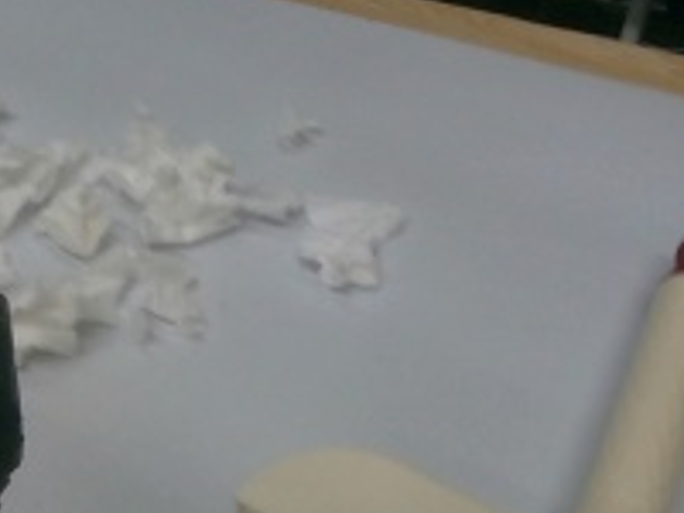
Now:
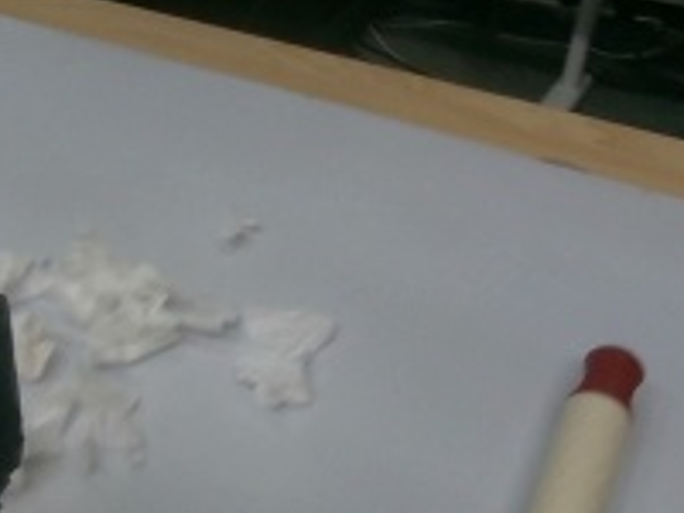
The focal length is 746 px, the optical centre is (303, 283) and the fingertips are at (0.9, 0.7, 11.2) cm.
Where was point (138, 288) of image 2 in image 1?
[199, 168]
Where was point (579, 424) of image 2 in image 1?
[677, 302]
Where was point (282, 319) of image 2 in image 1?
[347, 209]
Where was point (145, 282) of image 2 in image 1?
[206, 161]
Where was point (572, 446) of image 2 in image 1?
[671, 323]
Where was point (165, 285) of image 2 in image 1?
[227, 165]
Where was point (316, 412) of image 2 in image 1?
[386, 293]
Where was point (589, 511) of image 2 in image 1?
out of view
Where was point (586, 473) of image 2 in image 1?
out of view
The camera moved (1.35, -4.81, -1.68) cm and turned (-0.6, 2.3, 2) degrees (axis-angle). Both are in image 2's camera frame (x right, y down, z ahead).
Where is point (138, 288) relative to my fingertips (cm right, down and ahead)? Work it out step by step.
Same point in image 1: (199, 168)
Lens distortion: small
Without the rotation = (199, 168) rotated by (0.6, -2.3, -2) degrees = (164, 163)
Disparity in y = 163 - 288 = -125 px
Pixels from centre = 163 - 283 = -120 px
Depth = (focal length * move down - pixels from centre * move ahead) / disparity = (746 * (-4.81) - (-120) * (-1.68)) / (-125) = (-3588.26 - 201.6) / (-125) = -3789.86 / (-125) = 30.3 cm
Right of the camera = (x - centre x) * depth / focal length = (138 - 303) * 30.3 / 746 = -6.7 cm
Down from the camera = (y - centre y) * depth / focal length = (288 - 283) * 30.3 / 746 = 0.2 cm
Offset = (right, down, depth) - fingertips = (-6.7, 0.2, 30.3) - (0.9, 0.7, 11.2) = (-7.6, -0.5, 19.1) cm
If I closed now, would that point be between the fingertips? no
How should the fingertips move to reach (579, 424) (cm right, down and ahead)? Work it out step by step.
Same point in image 1: (677, 302)
Lens distortion: small
Without the rotation = (677, 302) rotated by (0.6, -2.3, -2) degrees = (640, 282)
Disparity in y = 282 - 424 = -142 px
Pixels from centre = 282 - 283 = -1 px
Depth = (focal length * move down - pixels from centre * move ahead) / disparity = (746 * (-4.81) - (-1) * (-1.68)) / (-142) = (-3588.26 - 1.68) / (-142) = -3589.94 / (-142) = 25.3 cm
Right of the camera = (x - centre x) * depth / focal length = (579 - 303) * 25.3 / 746 = 9.4 cm
Down from the camera = (y - centre y) * depth / focal length = (424 - 283) * 25.3 / 746 = 4.8 cm
Offset = (right, down, depth) - fingertips = (9.4, 4.8, 25.3) - (0.9, 0.7, 11.2) = (8.5, 4.1, 14.1) cm
If I closed now, would that point be between the fingertips? no
